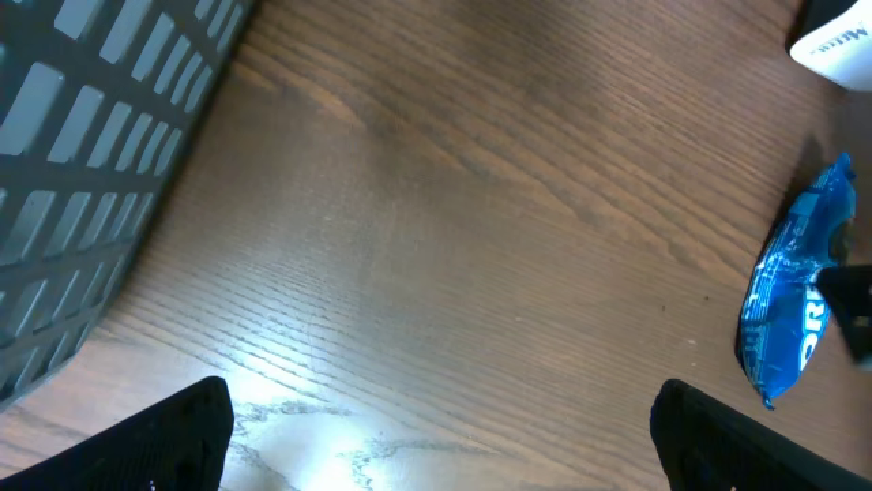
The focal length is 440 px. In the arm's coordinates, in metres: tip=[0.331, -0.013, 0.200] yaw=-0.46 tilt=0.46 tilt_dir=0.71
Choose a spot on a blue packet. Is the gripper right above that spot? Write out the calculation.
Blue packet: pixel (785, 308)
Going straight down, the gripper lands at: (377, 286)
Error right in the picture ~ 0.303 m
Error up in the picture ~ -0.016 m
Picture right, in the arm's axes = (cos(yaw), sin(yaw)) = (cos(-0.46), sin(-0.46)) = (0.896, -0.444)
Picture up, in the arm's axes = (-sin(yaw), cos(yaw)) = (0.444, 0.896)
Move = error right * picture right + error up * picture up = 0.303 * (0.896, -0.444) + (-0.016) * (0.444, 0.896) = (0.264, -0.149) m
New position = tip + move = (0.331, -0.013) + (0.264, -0.149) = (0.595, -0.162) m
Distance to move = sqrt(0.264**2 + (-0.149)**2) = 0.303 m
Lined up (within 0.02 m)? 0.303 >= 0.02, so no
